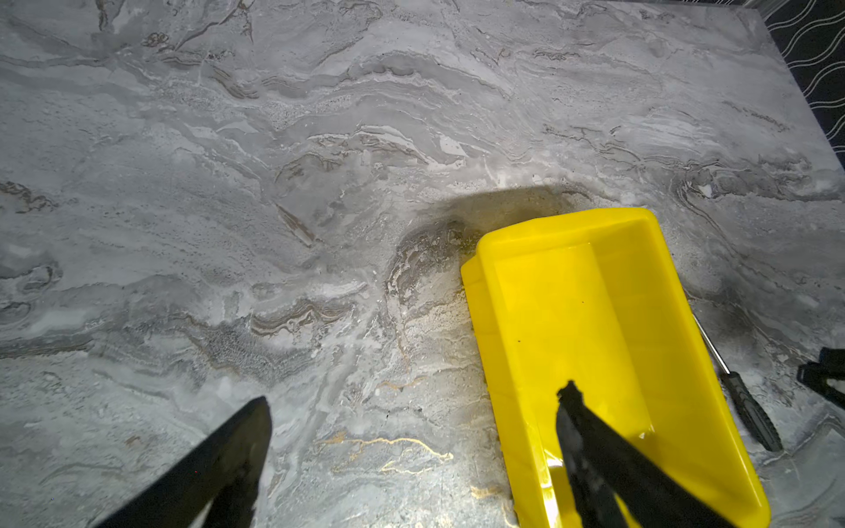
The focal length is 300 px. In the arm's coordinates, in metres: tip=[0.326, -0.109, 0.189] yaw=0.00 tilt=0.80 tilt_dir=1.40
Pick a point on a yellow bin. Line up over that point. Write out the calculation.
Yellow bin: at (579, 309)
Spot straight below the gripper: (382, 379)
Offset right in the image ≈ 0.204 m
Offset up in the image ≈ 0.062 m
Image right, in the arm's axes = (cos(yaw), sin(yaw)) = (cos(0.00), sin(0.00)) = (1.000, 0.000)
Image up, in the arm's axes = (-sin(yaw), cos(yaw)) = (0.000, 1.000)
Move = offset right * image right + offset up * image up = 0.204 * (1.000, 0.000) + 0.062 * (0.000, 1.000) = (0.204, 0.062) m
Goal = tip + move = (0.326, -0.109) + (0.204, 0.062) = (0.530, -0.047) m
Length of the move = sqrt(0.204^2 + 0.062^2) = 0.213 m
Lined up before the move (within 0.02 m)? 0.213 >= 0.02, so no
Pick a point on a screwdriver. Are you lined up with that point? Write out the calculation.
Screwdriver: at (752, 415)
Spot straight below the gripper: (382, 379)
Offset right in the image ≈ 0.382 m
Offset up in the image ≈ -0.038 m
Image right, in the arm's axes = (cos(yaw), sin(yaw)) = (cos(0.00), sin(0.00)) = (1.000, 0.000)
Image up, in the arm's axes = (-sin(yaw), cos(yaw)) = (0.000, 1.000)
Move = offset right * image right + offset up * image up = 0.382 * (1.000, 0.000) + (-0.038) * (0.000, 1.000) = (0.382, -0.038) m
Goal = tip + move = (0.326, -0.109) + (0.382, -0.038) = (0.708, -0.147) m
Length of the move = sqrt(0.382^2 + (-0.038)^2) = 0.384 m
Lined up (within 0.02 m)? 0.384 >= 0.02, so no
